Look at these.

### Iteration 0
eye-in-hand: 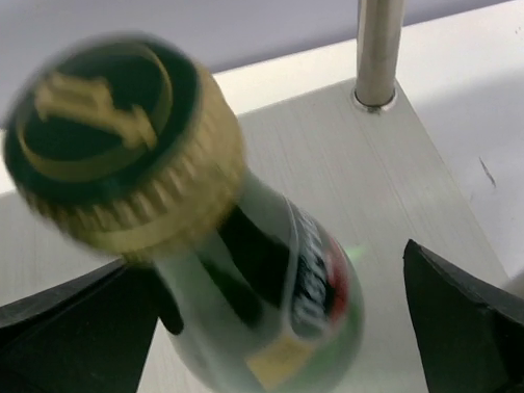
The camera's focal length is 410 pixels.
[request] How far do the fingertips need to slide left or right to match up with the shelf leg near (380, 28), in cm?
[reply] It comes to 4.7 cm right.

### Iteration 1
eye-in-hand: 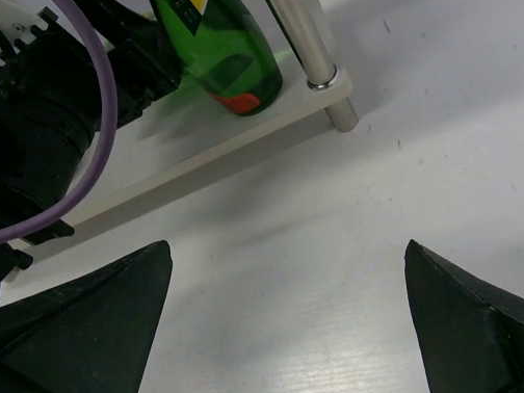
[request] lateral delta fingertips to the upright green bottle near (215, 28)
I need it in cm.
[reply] It's 5.9 cm left.
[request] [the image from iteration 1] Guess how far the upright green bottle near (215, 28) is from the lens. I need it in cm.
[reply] 29.8 cm.
